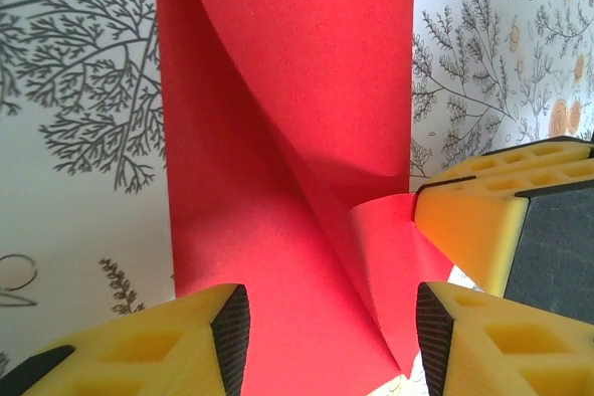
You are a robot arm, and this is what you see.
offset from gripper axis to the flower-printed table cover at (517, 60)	Right 10.6 cm, up 2.5 cm.
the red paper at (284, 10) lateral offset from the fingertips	Left 1.3 cm.
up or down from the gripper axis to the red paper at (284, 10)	Up.
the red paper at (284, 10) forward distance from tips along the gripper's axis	4.6 cm.
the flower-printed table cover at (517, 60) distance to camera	21.9 cm.
